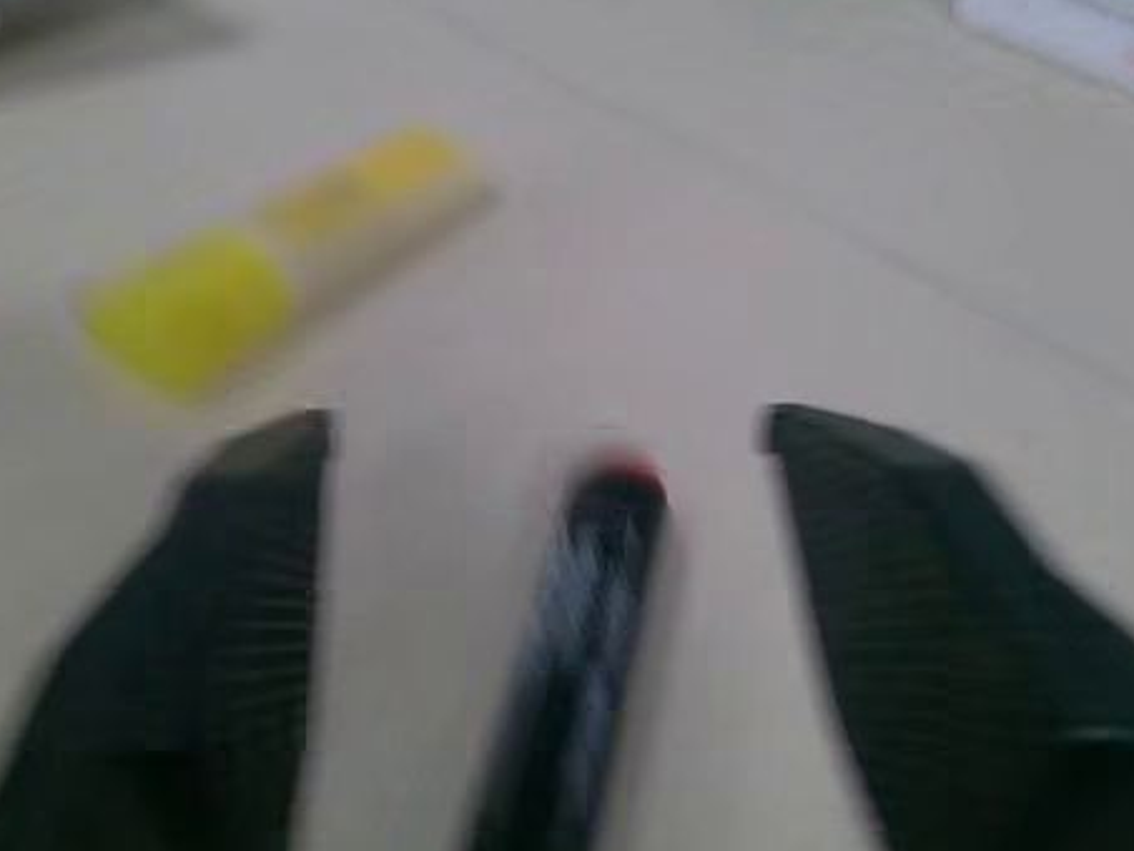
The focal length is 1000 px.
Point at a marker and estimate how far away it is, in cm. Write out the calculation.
Pixel: (583, 653)
Edge pixels: (502, 717), (613, 749)
Span in pixels = √((613 - 502)² + (749 - 717)²) = 116 px
Physical span ≈ 1.7 cm
Distance from the camera = focal length · physical span / span in pixels = 1000 · 1.7 / 116 = 14.7 cm
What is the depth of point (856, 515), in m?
0.082
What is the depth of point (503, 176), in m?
0.267
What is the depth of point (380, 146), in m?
0.258
